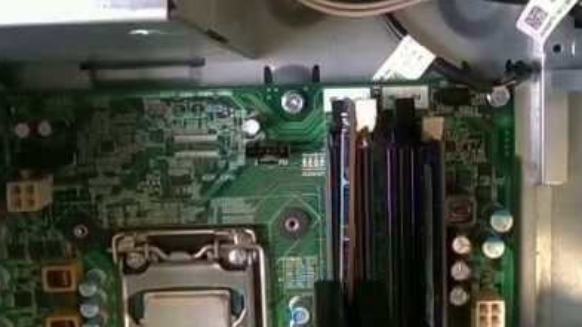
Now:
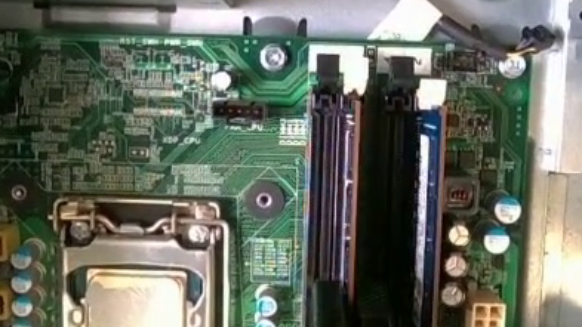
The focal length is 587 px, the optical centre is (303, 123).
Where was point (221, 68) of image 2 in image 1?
[249, 114]
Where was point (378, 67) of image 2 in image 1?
[383, 104]
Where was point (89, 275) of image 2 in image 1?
[146, 298]
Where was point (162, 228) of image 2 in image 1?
[206, 254]
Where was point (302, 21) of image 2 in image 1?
[315, 67]
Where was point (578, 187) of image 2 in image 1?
[561, 195]
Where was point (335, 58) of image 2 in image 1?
[347, 102]
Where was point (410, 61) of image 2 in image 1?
[412, 100]
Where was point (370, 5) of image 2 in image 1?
[373, 49]
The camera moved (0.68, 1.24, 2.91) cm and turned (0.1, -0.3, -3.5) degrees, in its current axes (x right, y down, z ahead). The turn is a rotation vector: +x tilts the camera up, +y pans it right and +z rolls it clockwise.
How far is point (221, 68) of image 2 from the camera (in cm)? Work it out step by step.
Same point in image 1: (249, 114)
Lens distortion: small
Corrected for the turn = (249, 114) rotated by (-0.1, 0.3, 3.5) degrees = (253, 112)
Shift in y = 112 - 68 = 44 px
Pixels from centre = 112 - 123 = -11 px
Depth = (focal length · move down - pixels from centre · move ahead) / shift = (587 · 1.24 - (-11) · 2.91) / 44 = (727.88 - (-32.01)) / 44 = 759.89 / 44 = 17.3 cm
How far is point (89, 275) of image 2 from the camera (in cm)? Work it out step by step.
Same point in image 1: (146, 298)
Lens distortion: small
Corrected for the turn = (146, 298) rotated by (-0.1, 0.3, 3.5) degrees = (139, 289)
Shift in x = 139 - 89 = 50 px
Pixels from centre = 139 - 303 = -164 px
Depth = (focal length · move right - pixels from centre · move ahead) / shift = (587 · 0.68 - (-164) · 2.91) / 50 = (399.16 - (-477.24)) / 50 = 876.4 / 50 = 17.5 cm
